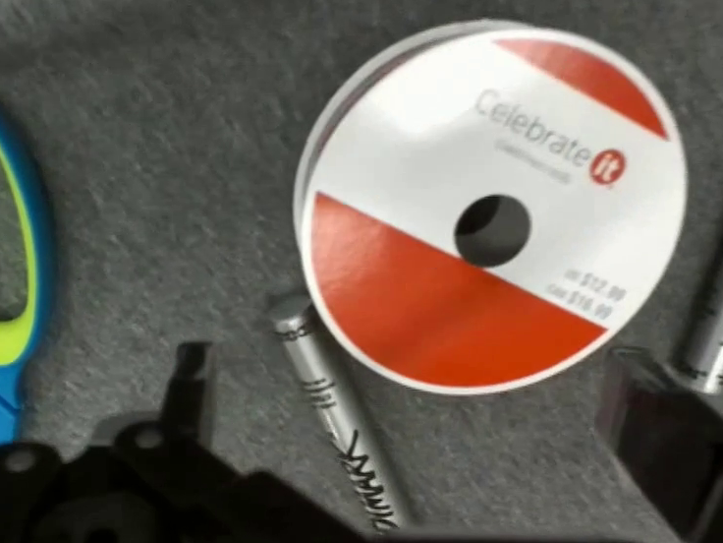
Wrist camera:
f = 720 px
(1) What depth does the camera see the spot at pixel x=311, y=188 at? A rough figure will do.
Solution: about 0.18 m
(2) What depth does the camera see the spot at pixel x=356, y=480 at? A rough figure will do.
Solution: about 0.25 m
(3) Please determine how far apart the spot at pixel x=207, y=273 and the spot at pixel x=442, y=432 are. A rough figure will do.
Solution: about 0.10 m
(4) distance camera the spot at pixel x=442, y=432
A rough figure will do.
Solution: about 0.26 m
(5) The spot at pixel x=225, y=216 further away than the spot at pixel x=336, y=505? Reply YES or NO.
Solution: NO
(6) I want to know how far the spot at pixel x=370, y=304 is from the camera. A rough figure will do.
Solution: about 0.20 m
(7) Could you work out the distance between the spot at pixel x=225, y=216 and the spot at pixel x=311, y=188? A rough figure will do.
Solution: about 0.04 m
